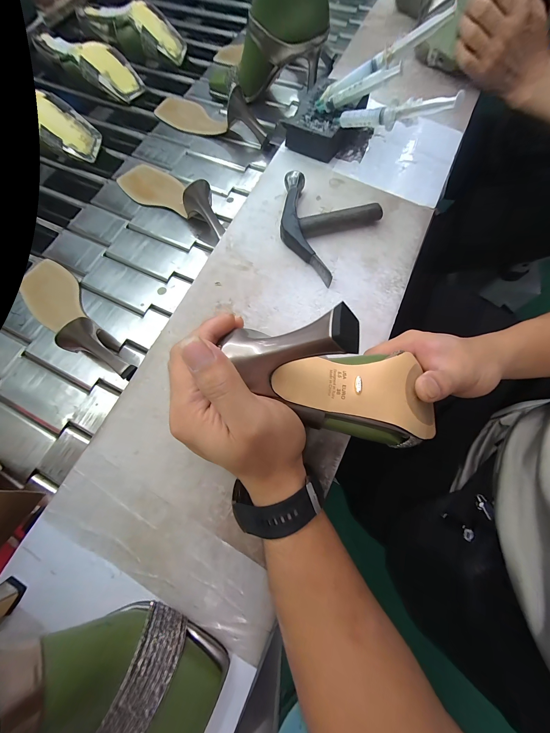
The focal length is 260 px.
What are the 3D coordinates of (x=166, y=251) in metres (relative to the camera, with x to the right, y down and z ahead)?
(-0.175, -0.185, 0.422)

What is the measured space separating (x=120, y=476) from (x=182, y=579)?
0.371 feet

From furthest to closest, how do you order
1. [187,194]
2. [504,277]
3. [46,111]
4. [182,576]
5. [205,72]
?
[504,277]
[205,72]
[46,111]
[187,194]
[182,576]

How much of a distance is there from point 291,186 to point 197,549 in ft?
1.450

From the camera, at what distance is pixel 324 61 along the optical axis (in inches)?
21.45

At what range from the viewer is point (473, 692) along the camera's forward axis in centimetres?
28.6

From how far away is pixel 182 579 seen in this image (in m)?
0.235

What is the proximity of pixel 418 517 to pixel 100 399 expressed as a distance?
43.3 cm

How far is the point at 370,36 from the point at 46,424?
0.898m

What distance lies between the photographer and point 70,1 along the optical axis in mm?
664

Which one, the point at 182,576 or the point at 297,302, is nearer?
the point at 182,576

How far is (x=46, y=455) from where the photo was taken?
32.7 centimetres

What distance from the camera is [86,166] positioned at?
49.4 cm

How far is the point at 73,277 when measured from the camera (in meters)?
0.406

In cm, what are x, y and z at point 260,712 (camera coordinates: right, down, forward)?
(-1.4, 33.7, 25.4)

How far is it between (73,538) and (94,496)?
0.130ft

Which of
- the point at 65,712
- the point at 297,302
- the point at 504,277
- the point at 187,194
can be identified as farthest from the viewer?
the point at 504,277

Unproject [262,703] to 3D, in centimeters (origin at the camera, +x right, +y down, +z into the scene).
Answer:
(-1.2, 33.9, 26.3)

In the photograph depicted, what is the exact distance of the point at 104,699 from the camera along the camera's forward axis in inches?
7.18

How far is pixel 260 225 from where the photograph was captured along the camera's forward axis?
0.361 m

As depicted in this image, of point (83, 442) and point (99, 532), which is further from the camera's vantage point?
point (83, 442)

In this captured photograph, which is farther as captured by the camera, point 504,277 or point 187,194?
point 504,277

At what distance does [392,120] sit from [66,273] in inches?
19.64
